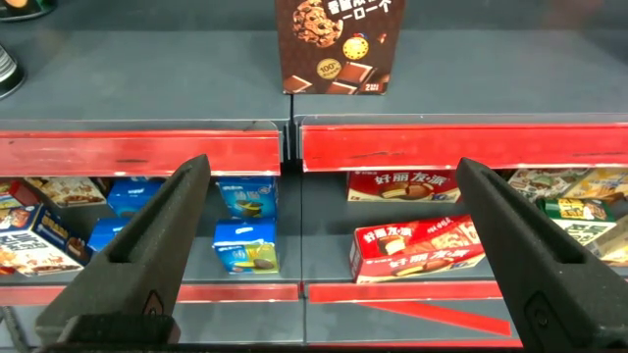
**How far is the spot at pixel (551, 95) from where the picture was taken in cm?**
Somewhere near 30.7 cm.

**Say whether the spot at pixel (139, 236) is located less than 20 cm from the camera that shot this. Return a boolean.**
true

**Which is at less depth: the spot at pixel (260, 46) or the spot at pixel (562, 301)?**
Closer: the spot at pixel (562, 301)

